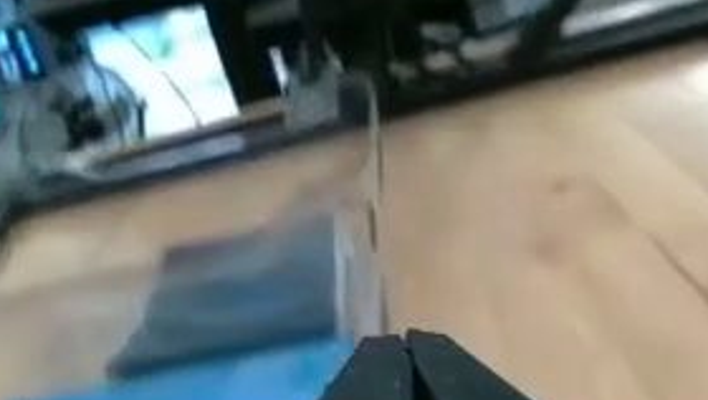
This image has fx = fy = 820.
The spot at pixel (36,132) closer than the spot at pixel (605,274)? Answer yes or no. no
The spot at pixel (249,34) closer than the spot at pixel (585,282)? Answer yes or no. no
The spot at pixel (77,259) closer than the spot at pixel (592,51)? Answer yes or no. yes
